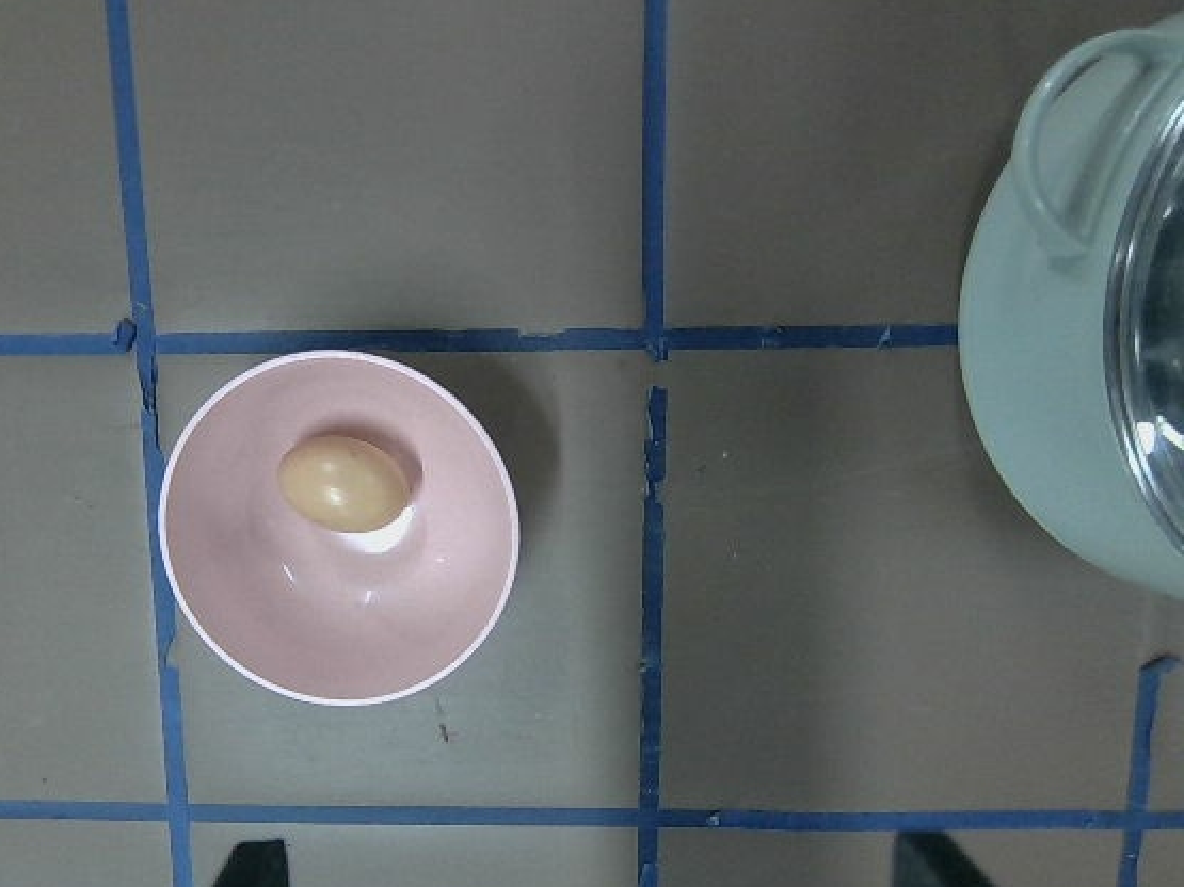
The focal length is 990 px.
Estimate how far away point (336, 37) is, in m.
0.439
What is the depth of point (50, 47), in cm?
44.4
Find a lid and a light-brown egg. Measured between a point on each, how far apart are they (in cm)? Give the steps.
Lid: at (1144, 325), depth ~ 32.3 cm
Light-brown egg: at (342, 482), depth ~ 44.1 cm
Gap in the image plane ~ 28.8 cm
Depth gap = 44.1 - 32.3 = 11.8 cm
Distance = sqrt(gap in the image plane**2 + depth gap**2) = sqrt(28.8**2 + 11.8**2) = 31.1 cm
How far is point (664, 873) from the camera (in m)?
0.503
